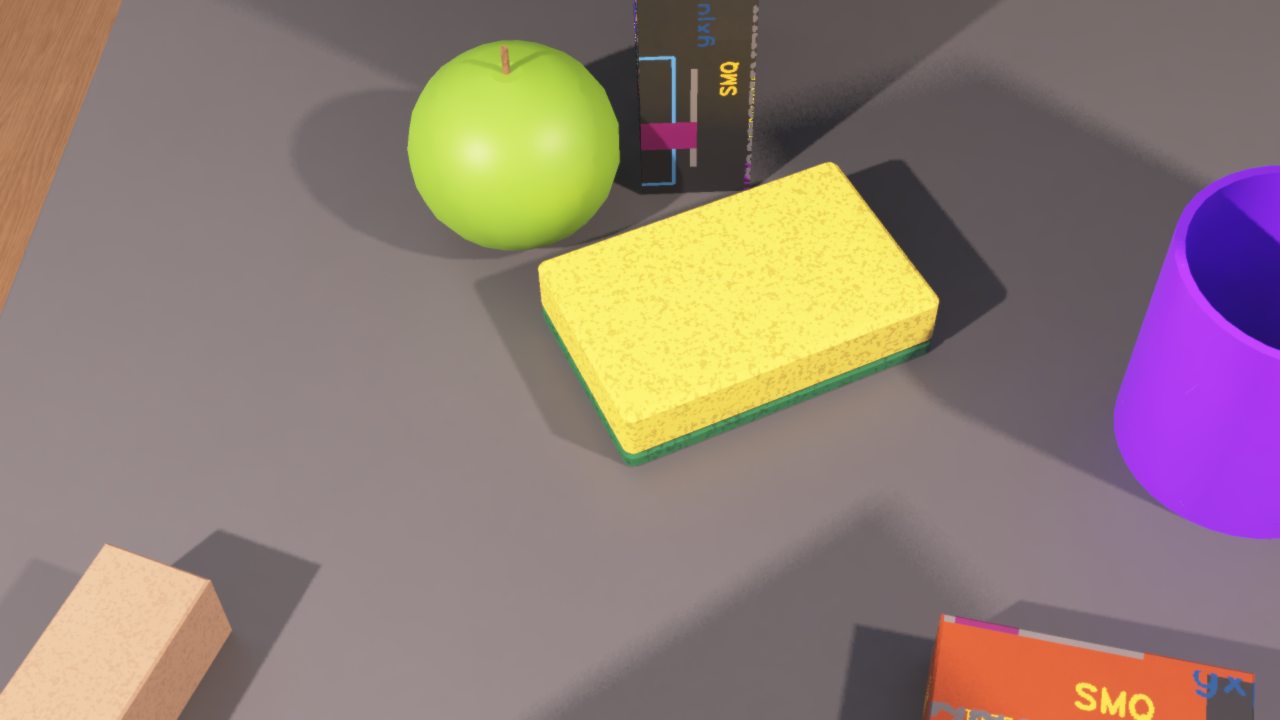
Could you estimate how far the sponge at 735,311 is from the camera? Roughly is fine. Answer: Roughly 52 cm from the viewpoint.
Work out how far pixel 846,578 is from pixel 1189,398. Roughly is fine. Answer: The distance is about 11 cm.
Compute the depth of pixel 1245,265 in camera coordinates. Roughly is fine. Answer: It's roughly 51 cm from the lens.
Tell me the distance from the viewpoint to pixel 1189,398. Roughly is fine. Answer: Its depth is about 47 cm.
